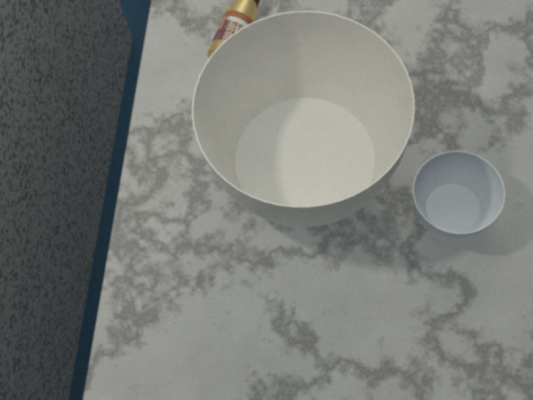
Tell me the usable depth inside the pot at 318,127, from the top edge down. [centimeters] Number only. 14.5
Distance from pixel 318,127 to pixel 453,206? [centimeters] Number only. 19.8
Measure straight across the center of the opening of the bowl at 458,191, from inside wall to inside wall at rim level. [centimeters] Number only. 10.3
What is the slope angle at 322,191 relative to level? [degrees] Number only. 0
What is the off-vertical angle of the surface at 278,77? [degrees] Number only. 22
